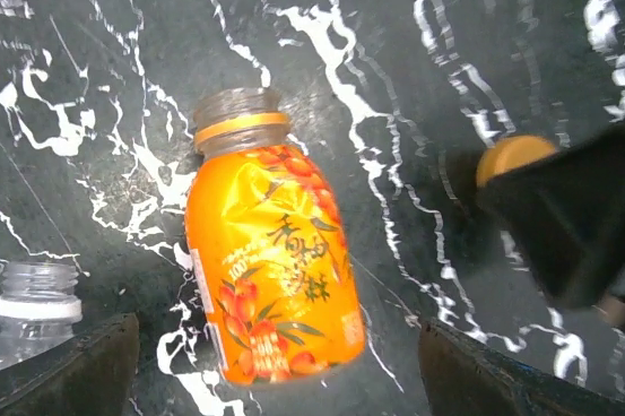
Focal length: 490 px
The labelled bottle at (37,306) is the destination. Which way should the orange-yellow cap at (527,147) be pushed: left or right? left
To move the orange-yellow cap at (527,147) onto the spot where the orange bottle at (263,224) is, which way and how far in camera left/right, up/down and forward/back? left 12.1 centimeters, then down 4.0 centimeters, then back 4.6 centimeters
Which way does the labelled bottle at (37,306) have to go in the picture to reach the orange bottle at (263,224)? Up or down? up
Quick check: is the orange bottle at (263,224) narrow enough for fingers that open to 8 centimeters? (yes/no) yes
